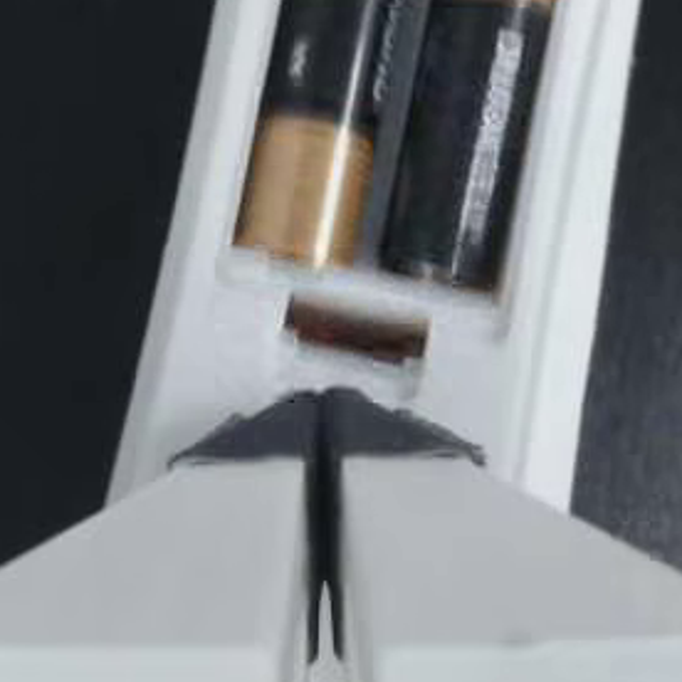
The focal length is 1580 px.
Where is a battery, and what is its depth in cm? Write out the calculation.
Location: (302, 208)
Edges: (275, 37), (389, 59)
Size in the image = √((389 − 275)² + (59 − 37)²) = 116 px
Actual size ≈ 1.4 cm
Depth = focal length × actual size ÷ size in the image = 1580 × 1.4 ÷ 116 = 19.1 cm
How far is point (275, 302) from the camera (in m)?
0.193
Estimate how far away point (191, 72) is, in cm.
22.7
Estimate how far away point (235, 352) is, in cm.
19.3
